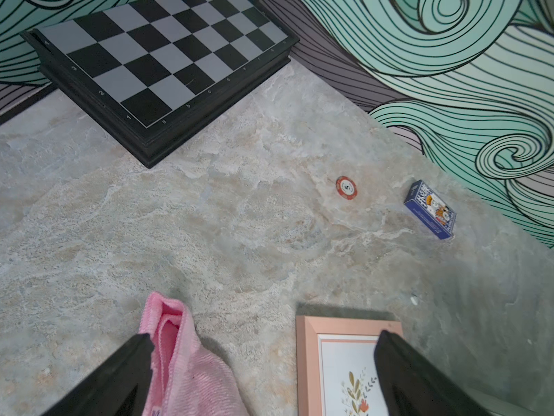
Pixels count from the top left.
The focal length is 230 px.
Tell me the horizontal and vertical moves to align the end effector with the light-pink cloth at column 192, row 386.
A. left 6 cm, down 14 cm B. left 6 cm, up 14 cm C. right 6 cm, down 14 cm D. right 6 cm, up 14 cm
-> A.
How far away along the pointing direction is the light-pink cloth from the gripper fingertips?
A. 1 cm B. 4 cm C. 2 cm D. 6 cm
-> D.
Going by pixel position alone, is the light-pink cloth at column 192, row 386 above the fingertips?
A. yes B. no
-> B.
